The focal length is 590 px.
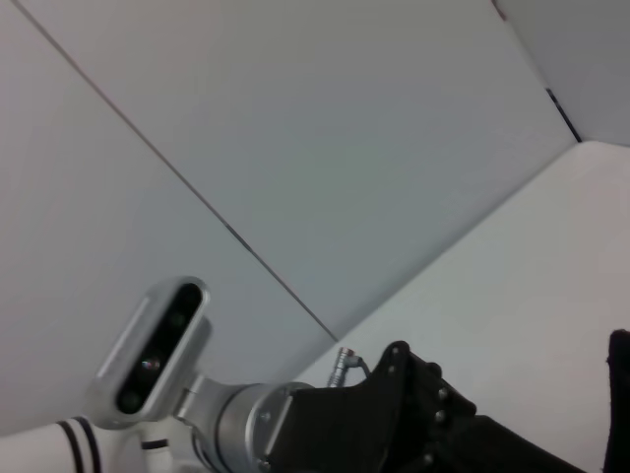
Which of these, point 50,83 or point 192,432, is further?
point 50,83

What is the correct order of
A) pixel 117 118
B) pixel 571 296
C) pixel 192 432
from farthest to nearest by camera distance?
pixel 117 118, pixel 571 296, pixel 192 432

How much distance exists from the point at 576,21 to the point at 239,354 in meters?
0.548

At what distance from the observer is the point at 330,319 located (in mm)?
785

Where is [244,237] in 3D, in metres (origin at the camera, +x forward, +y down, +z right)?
(0.727, 0.000, -0.094)

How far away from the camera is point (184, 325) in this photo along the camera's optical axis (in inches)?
13.13

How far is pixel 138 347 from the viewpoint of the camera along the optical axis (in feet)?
1.038

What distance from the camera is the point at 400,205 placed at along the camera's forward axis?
761 mm

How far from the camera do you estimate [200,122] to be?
67.4 centimetres

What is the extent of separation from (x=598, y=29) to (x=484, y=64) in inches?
5.82

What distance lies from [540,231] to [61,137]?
535mm

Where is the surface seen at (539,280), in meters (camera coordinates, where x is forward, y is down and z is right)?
(0.604, 0.043, 0.220)

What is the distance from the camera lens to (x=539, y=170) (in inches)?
30.99

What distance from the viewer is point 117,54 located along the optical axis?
2.089 ft

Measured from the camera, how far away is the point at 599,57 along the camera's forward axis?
2.091ft

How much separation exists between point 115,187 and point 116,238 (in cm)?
6.0

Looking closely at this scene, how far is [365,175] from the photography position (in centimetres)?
73.8

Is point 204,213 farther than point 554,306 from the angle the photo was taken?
Yes

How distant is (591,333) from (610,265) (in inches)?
3.20

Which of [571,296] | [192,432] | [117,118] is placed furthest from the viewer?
[117,118]

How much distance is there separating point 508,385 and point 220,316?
36.9 centimetres

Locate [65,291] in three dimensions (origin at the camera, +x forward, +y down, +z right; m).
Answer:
(0.699, 0.062, -0.298)

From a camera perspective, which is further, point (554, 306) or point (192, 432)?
point (554, 306)
